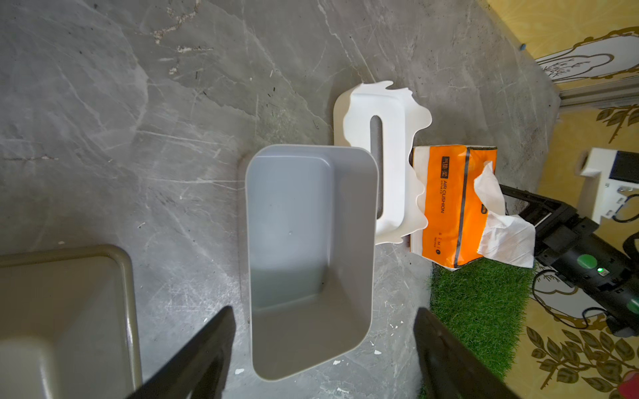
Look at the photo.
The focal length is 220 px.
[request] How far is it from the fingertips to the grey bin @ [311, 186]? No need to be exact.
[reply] 19 cm
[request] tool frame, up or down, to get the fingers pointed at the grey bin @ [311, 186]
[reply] down
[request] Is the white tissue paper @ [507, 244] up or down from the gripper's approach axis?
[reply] down
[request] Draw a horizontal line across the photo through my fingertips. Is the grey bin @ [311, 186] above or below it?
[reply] above
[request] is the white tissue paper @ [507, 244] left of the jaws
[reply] no
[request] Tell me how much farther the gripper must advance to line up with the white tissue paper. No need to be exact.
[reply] 17 cm
